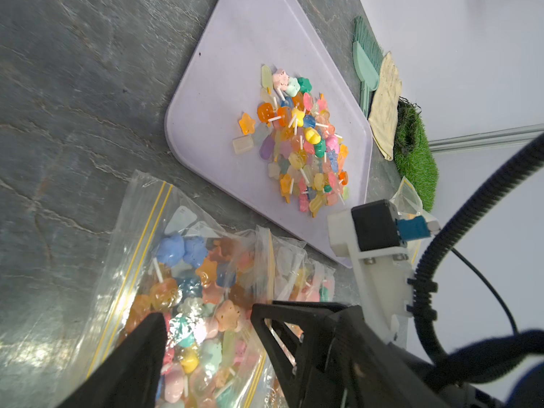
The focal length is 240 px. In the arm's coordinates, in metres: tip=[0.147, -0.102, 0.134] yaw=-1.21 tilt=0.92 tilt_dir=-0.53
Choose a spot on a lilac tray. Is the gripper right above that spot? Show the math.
Lilac tray: at (258, 30)
Going straight down, the gripper lands at: (138, 273)
Gap right in the picture ≈ 0.137 m
Gap up in the picture ≈ 0.233 m
Picture right, in the arm's axes = (cos(yaw), sin(yaw)) = (cos(-1.21), sin(-1.21)) = (0.353, -0.936)
Picture up, in the arm's axes = (-sin(yaw), cos(yaw)) = (0.936, 0.353)
Move = gap right × picture right + gap up × picture up = 0.137 × (0.353, -0.936) + 0.233 × (0.936, 0.353) = (0.266, -0.046) m
New position = tip + move = (0.147, -0.102) + (0.266, -0.046) = (0.413, -0.148) m
Distance to move = √(0.266² + (-0.046)²) = 0.270 m
Lined up (within 0.02 m)? 0.270 ≥ 0.02, so no
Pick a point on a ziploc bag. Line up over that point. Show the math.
Ziploc bag: at (179, 268)
Going straight down, the gripper lands at: (138, 273)
Gap right in the picture ≈ 0.032 m
Gap up in the picture ≈ -0.003 m
Picture right, in the arm's axes = (cos(yaw), sin(yaw)) = (cos(-1.21), sin(-1.21)) = (0.353, -0.936)
Picture up, in the arm's axes = (-sin(yaw), cos(yaw)) = (0.936, 0.353)
Move = gap right × picture right + gap up × picture up = 0.032 × (0.353, -0.936) + (-0.003) × (0.936, 0.353) = (0.008, -0.031) m
New position = tip + move = (0.147, -0.102) + (0.008, -0.031) = (0.155, -0.133) m
Distance to move = √(0.008² + (-0.031)²) = 0.032 m
Lined up already (within 0.02 m)? 0.032 ≥ 0.02, so no
